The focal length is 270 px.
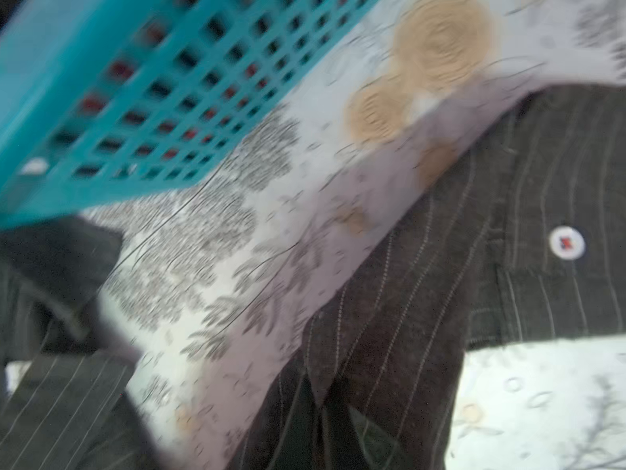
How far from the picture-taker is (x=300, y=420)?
69mm

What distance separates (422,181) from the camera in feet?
0.410

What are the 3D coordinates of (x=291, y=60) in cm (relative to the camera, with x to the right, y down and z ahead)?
(-0.9, -6.7, 10.8)

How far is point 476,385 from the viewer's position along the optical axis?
121mm

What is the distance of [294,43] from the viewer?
0.331 ft

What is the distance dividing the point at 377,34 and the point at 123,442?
0.248 metres

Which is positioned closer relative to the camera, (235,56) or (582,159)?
(235,56)

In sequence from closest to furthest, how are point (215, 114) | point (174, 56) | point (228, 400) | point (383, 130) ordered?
point (174, 56) < point (215, 114) < point (383, 130) < point (228, 400)

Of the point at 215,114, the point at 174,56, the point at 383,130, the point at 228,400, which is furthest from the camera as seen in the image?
the point at 228,400

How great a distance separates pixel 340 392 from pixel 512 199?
0.102m

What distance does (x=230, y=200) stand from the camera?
0.151 metres

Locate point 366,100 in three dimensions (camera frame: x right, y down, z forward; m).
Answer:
(0.027, -0.063, 0.130)

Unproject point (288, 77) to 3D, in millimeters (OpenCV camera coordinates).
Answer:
(-11, -67, 119)

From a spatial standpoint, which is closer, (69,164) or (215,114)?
(69,164)

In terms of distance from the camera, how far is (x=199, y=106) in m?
0.092

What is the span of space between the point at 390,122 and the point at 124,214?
0.542 ft

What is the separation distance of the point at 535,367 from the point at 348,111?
0.455ft

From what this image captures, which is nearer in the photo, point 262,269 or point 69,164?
point 69,164

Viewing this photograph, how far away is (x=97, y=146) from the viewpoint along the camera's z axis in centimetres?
7.6

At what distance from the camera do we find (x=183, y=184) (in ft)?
0.448

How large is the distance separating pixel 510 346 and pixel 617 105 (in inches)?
4.04

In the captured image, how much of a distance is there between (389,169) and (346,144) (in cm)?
2.5

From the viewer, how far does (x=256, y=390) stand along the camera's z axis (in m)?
0.149
